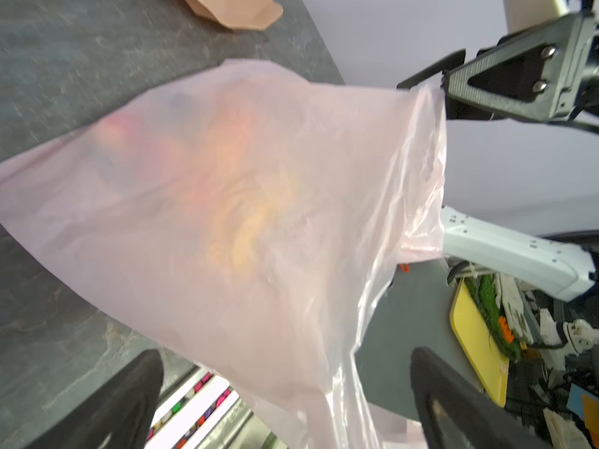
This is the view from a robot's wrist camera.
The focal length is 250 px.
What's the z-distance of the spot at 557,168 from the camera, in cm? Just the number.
59.3
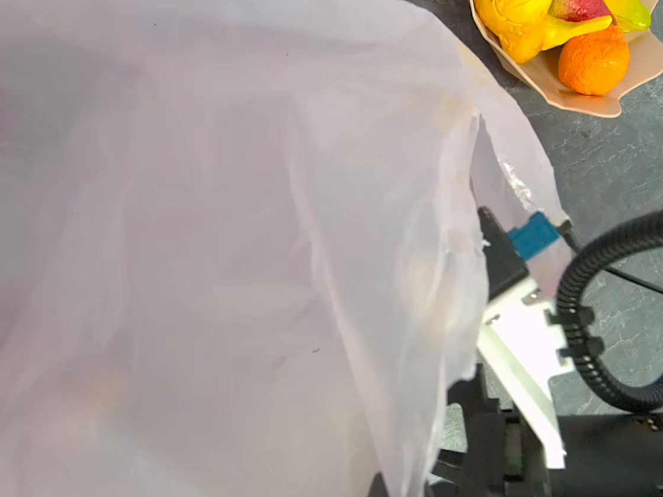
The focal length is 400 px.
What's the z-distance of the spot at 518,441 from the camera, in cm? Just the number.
13.8
